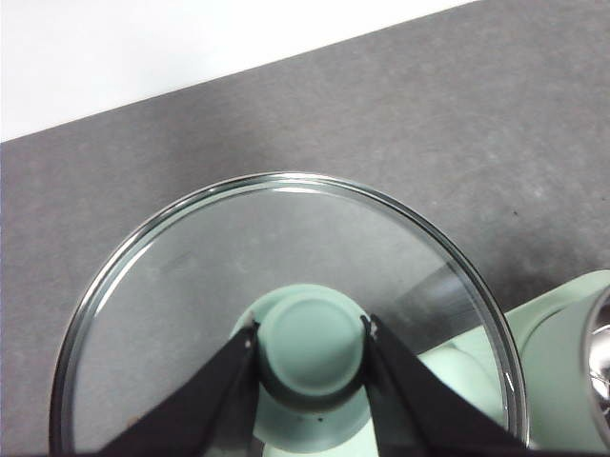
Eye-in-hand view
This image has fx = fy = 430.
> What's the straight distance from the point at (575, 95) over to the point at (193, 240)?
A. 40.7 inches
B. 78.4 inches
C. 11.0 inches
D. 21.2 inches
D. 21.2 inches
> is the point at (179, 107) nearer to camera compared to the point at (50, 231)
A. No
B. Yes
A. No
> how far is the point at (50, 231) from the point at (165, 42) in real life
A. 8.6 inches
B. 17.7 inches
A. 8.6 inches
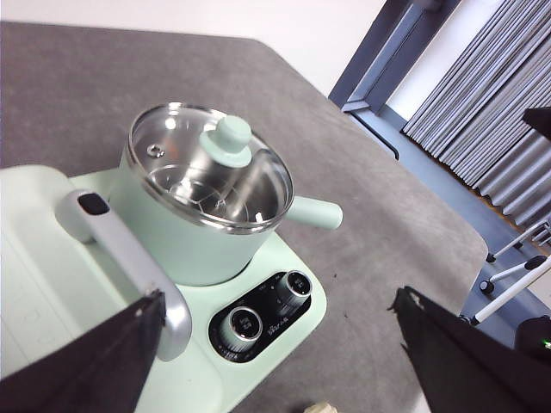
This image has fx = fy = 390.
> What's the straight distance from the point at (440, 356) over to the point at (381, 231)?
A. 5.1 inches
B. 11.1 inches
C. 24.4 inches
C. 24.4 inches
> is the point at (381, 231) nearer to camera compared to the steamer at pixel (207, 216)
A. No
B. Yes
A. No
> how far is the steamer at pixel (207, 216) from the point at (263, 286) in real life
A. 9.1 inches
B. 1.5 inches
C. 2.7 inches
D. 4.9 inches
D. 4.9 inches
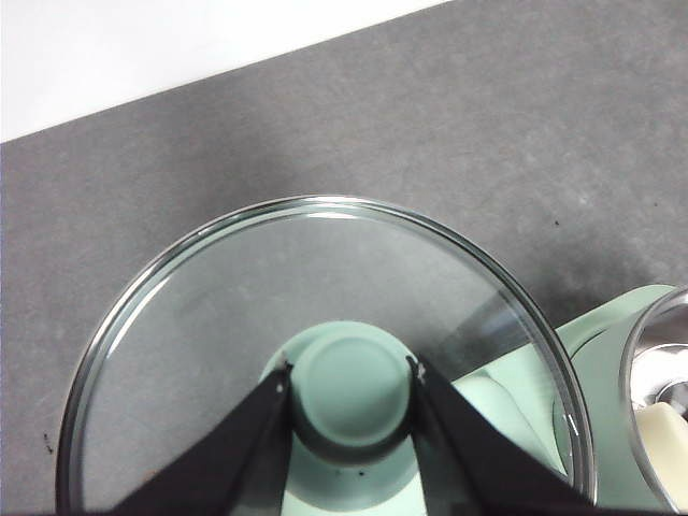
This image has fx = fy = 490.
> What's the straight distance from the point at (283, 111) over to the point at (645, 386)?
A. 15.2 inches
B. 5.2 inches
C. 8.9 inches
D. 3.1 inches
A. 15.2 inches
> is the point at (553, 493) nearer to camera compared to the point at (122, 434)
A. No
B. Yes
B. Yes
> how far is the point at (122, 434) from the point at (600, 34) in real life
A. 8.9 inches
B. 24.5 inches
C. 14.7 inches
B. 24.5 inches
